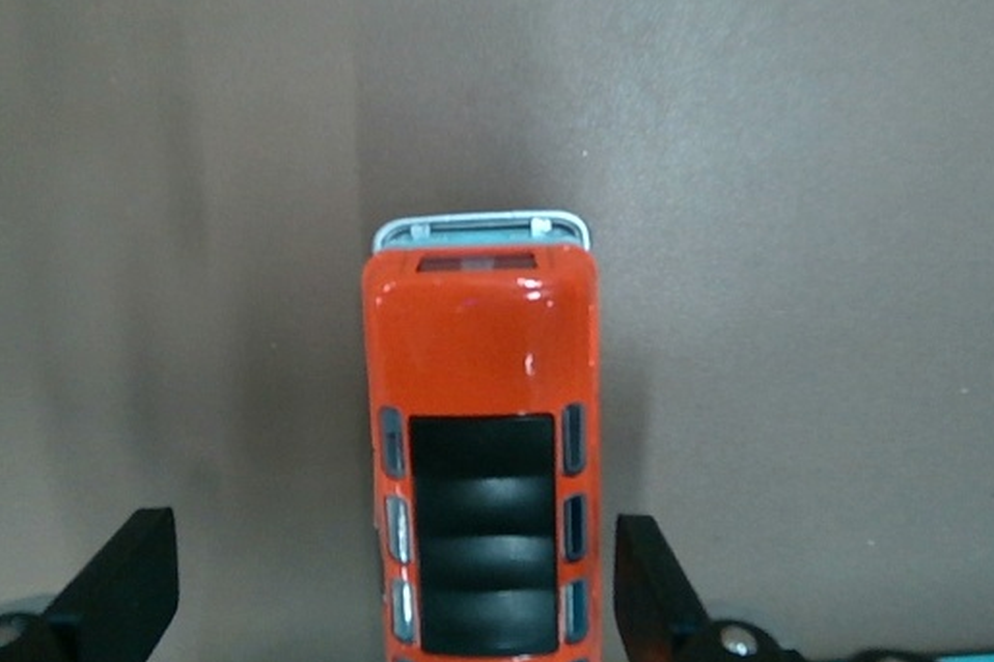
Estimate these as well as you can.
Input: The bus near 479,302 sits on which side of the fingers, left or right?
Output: Right
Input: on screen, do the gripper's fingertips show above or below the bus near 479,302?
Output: Below
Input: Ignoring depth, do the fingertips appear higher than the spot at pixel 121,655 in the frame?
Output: Yes
